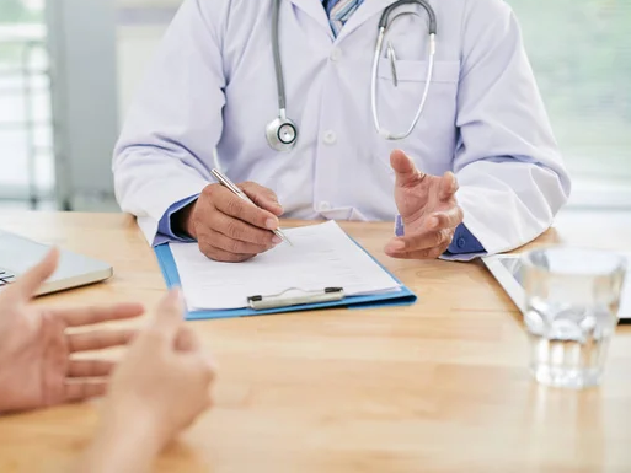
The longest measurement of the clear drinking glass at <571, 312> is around 0.4 feet.
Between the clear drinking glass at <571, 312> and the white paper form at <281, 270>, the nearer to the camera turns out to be the clear drinking glass.
